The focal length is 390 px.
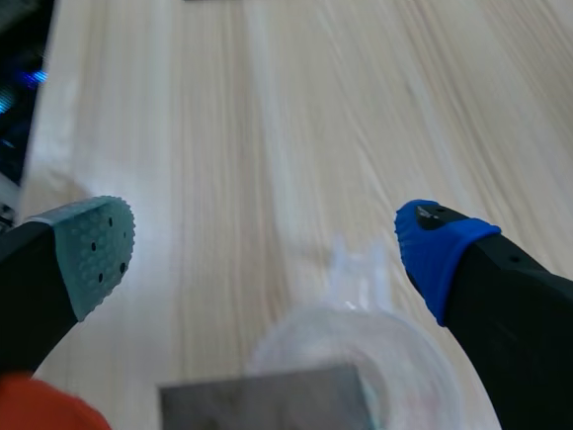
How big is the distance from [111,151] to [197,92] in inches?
3.72

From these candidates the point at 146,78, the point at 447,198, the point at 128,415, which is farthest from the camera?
the point at 146,78

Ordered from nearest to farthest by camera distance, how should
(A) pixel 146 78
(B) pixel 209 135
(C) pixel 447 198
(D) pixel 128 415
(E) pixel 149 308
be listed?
(D) pixel 128 415 < (E) pixel 149 308 < (C) pixel 447 198 < (B) pixel 209 135 < (A) pixel 146 78

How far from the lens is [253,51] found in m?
0.383

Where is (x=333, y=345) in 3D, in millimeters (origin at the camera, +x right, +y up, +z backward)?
(32, -87, -259)

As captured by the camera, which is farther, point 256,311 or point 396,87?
point 396,87

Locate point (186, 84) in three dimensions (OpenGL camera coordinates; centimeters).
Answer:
(-9.6, 12.5, -36.9)

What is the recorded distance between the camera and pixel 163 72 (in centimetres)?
37.7

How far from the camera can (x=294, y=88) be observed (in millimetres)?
360

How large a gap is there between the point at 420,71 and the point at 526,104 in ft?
0.329

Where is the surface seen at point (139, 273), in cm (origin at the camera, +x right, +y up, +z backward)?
(-10.8, -4.3, -28.9)

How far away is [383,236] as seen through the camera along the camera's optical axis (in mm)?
291

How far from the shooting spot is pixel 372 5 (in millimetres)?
407

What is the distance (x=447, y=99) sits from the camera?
1.135ft

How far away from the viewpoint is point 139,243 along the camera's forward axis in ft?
0.982

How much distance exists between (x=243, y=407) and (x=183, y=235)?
130mm

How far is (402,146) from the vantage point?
32.6 cm

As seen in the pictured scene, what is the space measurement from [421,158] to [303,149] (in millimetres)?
99

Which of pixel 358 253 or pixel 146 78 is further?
pixel 146 78

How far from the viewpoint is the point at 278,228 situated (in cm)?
29.9

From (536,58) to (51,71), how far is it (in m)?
0.481

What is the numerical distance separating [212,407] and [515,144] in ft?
1.026

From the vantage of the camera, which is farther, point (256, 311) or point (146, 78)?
point (146, 78)
